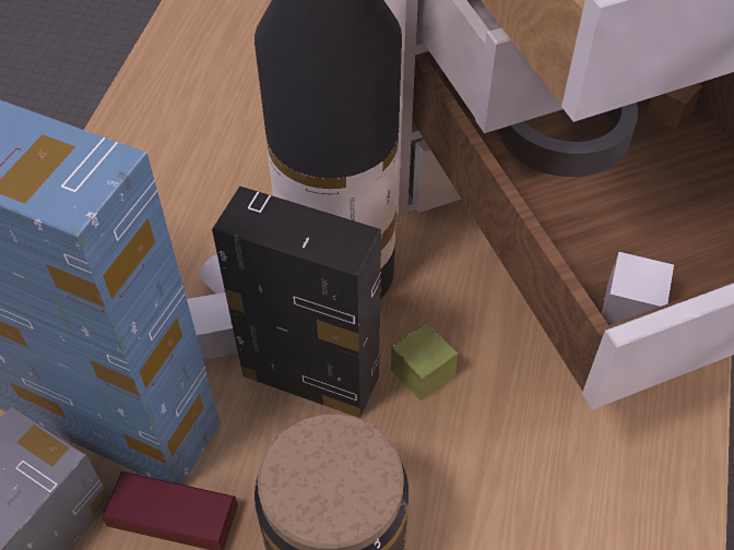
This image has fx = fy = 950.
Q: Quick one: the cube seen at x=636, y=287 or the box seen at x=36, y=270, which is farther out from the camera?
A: cube
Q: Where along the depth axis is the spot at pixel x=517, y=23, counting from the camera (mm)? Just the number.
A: 508
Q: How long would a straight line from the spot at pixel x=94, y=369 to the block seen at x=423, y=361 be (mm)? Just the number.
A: 232
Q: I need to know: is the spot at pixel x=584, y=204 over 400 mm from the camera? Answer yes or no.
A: yes
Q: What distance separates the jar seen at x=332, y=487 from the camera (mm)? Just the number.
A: 527
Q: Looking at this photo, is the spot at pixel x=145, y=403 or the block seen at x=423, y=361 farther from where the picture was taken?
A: block seen at x=423, y=361
